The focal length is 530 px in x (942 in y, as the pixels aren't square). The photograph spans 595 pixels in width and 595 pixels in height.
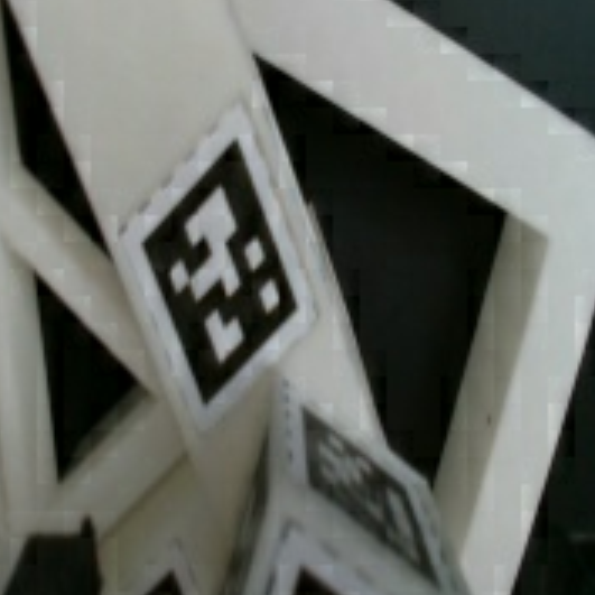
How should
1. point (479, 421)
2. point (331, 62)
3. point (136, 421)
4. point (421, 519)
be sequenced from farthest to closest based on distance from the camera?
point (479, 421), point (331, 62), point (136, 421), point (421, 519)

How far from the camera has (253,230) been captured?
0.296ft

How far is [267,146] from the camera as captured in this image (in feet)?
0.291

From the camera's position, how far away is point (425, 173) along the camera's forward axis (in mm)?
192

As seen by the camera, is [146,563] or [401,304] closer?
[146,563]

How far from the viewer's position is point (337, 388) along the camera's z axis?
0.094m

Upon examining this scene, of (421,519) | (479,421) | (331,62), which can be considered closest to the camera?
(421,519)

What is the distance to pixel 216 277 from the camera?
9.1 centimetres

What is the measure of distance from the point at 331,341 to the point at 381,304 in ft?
0.352

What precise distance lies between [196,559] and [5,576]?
3.5 centimetres

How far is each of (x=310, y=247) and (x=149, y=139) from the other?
0.095 feet

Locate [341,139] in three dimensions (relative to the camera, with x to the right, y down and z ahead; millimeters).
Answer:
(15, -31, 187)

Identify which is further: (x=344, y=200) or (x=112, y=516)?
(x=344, y=200)

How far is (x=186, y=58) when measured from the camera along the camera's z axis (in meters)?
0.087

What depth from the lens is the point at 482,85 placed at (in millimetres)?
159

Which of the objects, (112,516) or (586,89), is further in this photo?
(586,89)

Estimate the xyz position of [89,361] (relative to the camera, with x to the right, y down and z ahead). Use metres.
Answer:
(-0.077, 0.013, 0.195)

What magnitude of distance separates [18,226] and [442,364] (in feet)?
0.496

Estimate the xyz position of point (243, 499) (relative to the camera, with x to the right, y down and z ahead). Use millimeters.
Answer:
(-10, 21, 96)

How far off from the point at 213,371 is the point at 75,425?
0.126 meters

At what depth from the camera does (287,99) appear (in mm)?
184

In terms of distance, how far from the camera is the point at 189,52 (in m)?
0.086

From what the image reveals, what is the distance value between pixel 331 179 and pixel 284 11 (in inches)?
1.82
